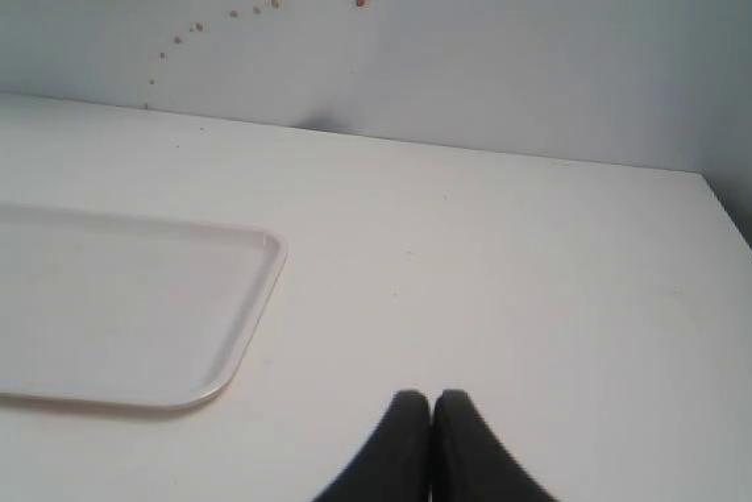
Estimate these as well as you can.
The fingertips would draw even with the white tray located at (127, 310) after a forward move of 29.0 cm.
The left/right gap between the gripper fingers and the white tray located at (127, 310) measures 18.7 cm to the left.
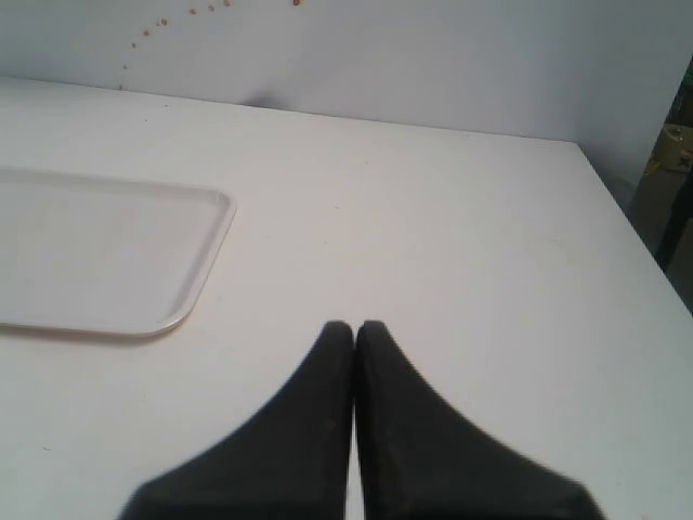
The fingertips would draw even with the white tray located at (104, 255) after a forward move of 29.0 cm.
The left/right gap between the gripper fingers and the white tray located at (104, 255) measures 18.7 cm to the left.
